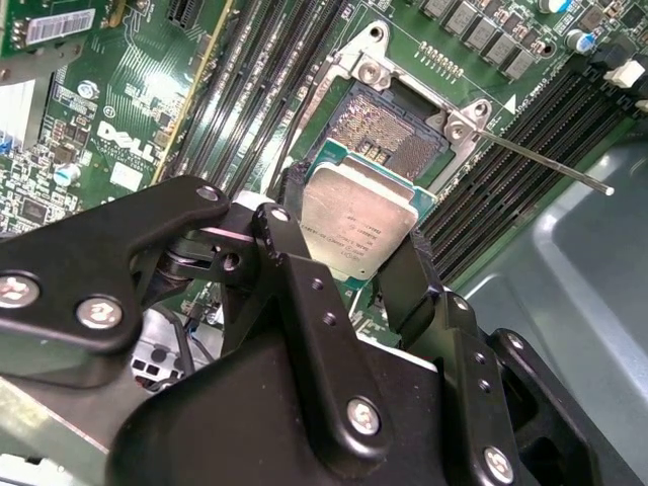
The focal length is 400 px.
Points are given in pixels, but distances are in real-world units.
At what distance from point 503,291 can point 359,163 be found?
0.372 ft

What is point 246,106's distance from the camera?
0.565ft

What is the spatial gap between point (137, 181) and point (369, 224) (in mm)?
120

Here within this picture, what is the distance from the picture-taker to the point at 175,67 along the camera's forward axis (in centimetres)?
16.6

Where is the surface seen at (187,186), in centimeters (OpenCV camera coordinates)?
(-3.6, -1.4, 10.7)

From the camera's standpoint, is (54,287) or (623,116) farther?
(623,116)

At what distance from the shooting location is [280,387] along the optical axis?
0.07 m

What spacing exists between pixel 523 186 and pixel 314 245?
0.362 ft

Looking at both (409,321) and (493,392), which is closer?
(493,392)

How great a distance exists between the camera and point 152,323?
27.1cm

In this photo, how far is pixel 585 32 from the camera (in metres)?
0.15

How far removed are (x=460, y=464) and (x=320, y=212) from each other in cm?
9.6

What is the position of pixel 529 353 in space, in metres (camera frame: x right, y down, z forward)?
(0.059, 0.032, 0.113)

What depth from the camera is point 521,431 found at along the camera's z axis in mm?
98

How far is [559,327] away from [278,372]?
0.14m

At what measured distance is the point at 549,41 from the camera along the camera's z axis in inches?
6.19

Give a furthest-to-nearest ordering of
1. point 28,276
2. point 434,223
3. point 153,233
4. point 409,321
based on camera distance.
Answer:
point 434,223, point 409,321, point 153,233, point 28,276

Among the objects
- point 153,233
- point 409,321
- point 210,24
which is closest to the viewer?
point 153,233

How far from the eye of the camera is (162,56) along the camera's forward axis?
0.16 meters

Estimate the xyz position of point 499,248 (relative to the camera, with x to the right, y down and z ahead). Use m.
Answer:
(0.094, 0.005, 0.213)

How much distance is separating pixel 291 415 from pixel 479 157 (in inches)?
6.22

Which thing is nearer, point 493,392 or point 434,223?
point 493,392

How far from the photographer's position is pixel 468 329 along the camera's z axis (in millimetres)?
113
